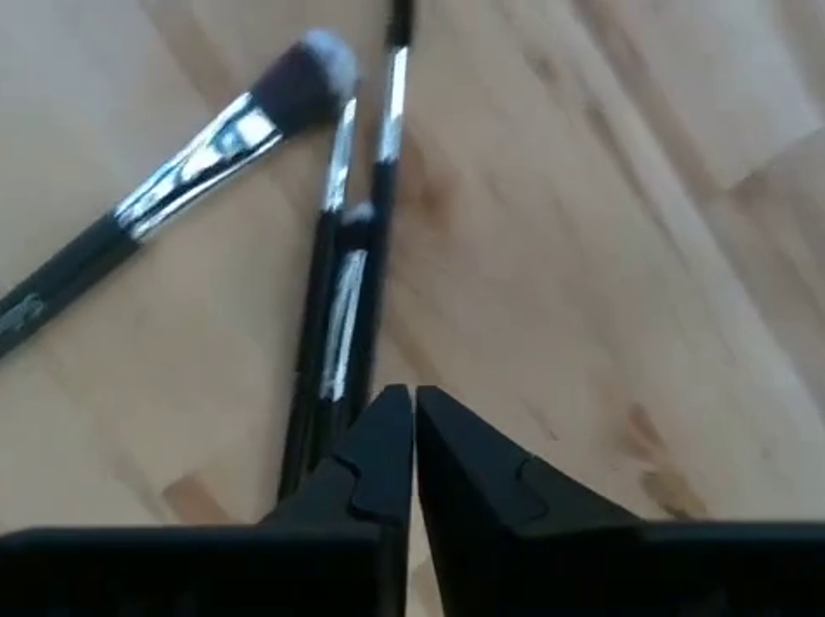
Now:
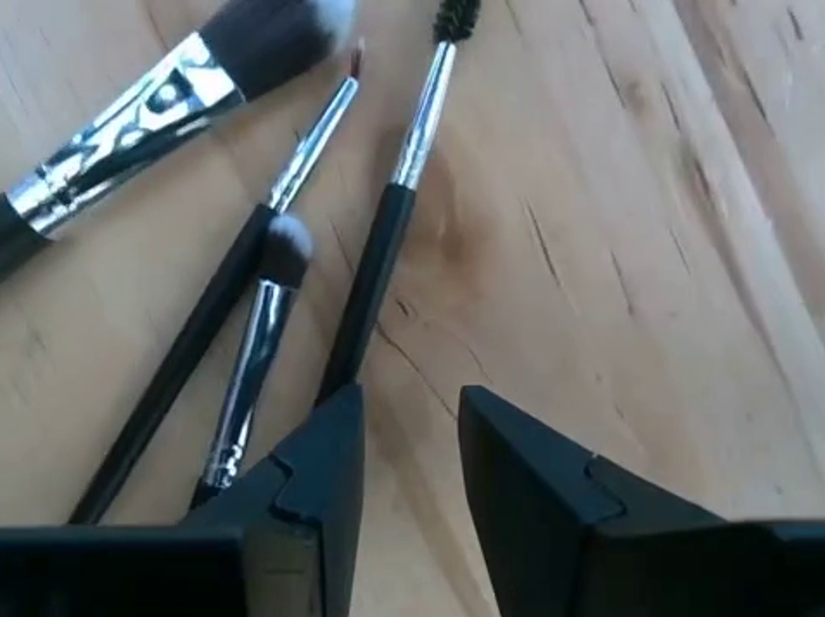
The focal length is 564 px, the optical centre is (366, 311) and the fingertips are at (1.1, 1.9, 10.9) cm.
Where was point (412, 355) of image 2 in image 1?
[412, 282]
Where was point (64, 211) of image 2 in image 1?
[152, 223]
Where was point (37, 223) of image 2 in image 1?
[132, 233]
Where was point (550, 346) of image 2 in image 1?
[508, 261]
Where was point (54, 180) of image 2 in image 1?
[144, 202]
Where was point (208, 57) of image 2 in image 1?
[254, 111]
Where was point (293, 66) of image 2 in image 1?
[314, 117]
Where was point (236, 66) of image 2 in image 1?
[275, 117]
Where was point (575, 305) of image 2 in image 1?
[523, 229]
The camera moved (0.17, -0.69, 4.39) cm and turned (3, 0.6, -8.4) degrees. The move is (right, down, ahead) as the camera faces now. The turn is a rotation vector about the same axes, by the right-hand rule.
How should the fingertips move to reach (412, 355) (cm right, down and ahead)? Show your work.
In image 1: (412, 282)
Lens distortion: small
Without the rotation = (412, 282) rotated by (-3, -0.6, 8.4) degrees = (408, 318)
Disparity in y = 318 − 355 = -37 px
Pixels from centre = 318 − 311 = 7 px
Depth = (focal length × move down − pixels from centre × move ahead) / disparity = (564 × (-0.69) − 7 × 4.39) / (-37) = (-389.16 − 30.73) / (-37) = -419.89 / (-37) = 11.3 cm
Right of the camera = (x − centre x) × depth / focal length = (412 − 366) × 11.3 / 564 = 0.9 cm
Down from the camera = (y − centre y) × depth / focal length = (355 − 311) × 11.3 / 564 = 0.9 cm
From the fingertips = (right, down, depth) − fingertips = (0.9, 0.9, 11.3) − (1.1, 1.9, 10.9) = (-0.2, -1.0, 0.4) cm
Would the fingertips close on that exact spot? maybe
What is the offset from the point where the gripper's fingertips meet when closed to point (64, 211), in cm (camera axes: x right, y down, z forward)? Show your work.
In image 1: (152, 223)
Lens distortion: small
Without the rotation = (152, 223) rotated by (-3, -0.6, 8.4) degrees = (160, 222)
Disparity in x = 160 − 64 = 96 px
Pixels from centre = 160 − 366 = -206 px
Depth = (focal length × move right − pixels from centre × move ahead) / disparity = (564 × 0.17 − (-206) × 4.39) / 96 = (95.88 − (-904.34)) / 96 = 1000.22 / 96 = 10.4 cm
Right of the camera = (x − centre x) × depth / focal length = (64 − 366) × 10.4 / 564 = -5.6 cm
Down from the camera = (y − centre y) × depth / focal length = (211 − 311) × 10.4 / 564 = -1.8 cm
From the fingertips = (right, down, depth) − fingertips = (-5.6, -1.8, 10.4) − (1.1, 1.9, 10.9) = (-6.7, -3.7, -0.5) cm
Would the fingertips close on that exact spot? no
